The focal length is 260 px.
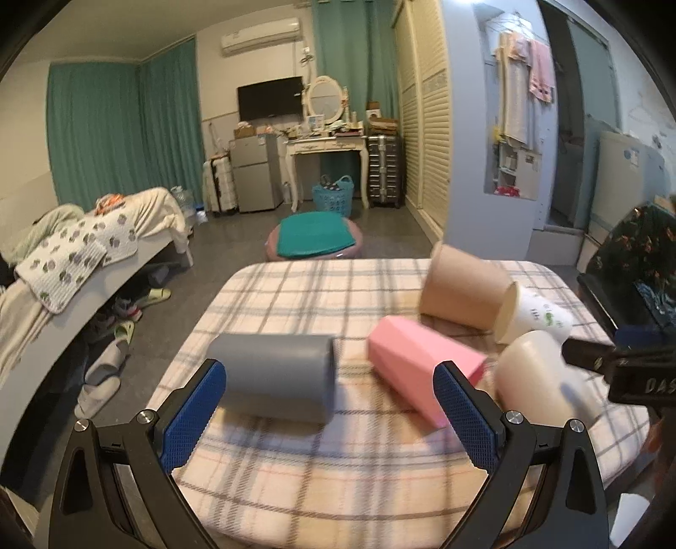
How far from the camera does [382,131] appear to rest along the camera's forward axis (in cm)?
205.4

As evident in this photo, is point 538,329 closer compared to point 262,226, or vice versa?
point 538,329

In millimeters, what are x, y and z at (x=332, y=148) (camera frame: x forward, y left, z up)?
(2140, -38, 1289)

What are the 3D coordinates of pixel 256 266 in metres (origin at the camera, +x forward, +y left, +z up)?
(0.448, 0.127, 0.040)

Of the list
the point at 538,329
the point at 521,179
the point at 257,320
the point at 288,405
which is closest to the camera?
the point at 288,405

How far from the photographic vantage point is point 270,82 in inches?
82.23

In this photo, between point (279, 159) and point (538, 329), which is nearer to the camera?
point (538, 329)

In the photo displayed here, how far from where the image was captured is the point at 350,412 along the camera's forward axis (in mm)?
206

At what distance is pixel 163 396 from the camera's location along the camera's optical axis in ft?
0.72

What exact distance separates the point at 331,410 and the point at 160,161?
3887mm

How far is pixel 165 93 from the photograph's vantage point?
216.7cm

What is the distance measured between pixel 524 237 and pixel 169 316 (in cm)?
211.8

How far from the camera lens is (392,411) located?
0.668ft

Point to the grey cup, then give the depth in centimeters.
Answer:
(275, 376), 17.2 centimeters

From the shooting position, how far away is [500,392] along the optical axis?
0.589ft

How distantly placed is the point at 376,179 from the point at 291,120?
3.818 ft

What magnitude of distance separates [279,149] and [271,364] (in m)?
2.82

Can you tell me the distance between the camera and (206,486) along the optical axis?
0.15 meters
